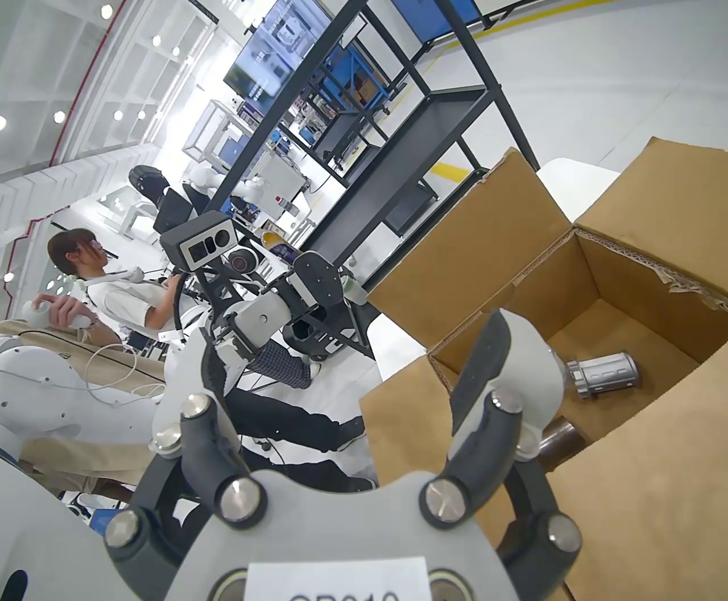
> In this picture, how far from the camera is the dark cylinder at (559, 442)? Reply in plain English.
Around 314 mm.
> So how far away from us is the spot at (272, 318) in this picture? Reply in plain English.
The spot at (272, 318) sits about 283 mm away.
> Depth check: which is nearer the camera, the spot at (395, 223) or the spot at (510, 232)? Reply in plain English.
That's the spot at (510, 232).
> Which is at a greater distance from the camera, the spot at (418, 59) or the spot at (493, 203)? Reply in plain English.
The more distant is the spot at (418, 59).
> Tell me the distance from the camera to the spot at (232, 467). Reply in plain English.
The spot at (232, 467) sits about 65 mm away.
> Give me the range from the camera to the spot at (315, 473). Reply in plain English.
Depth: 1023 mm.
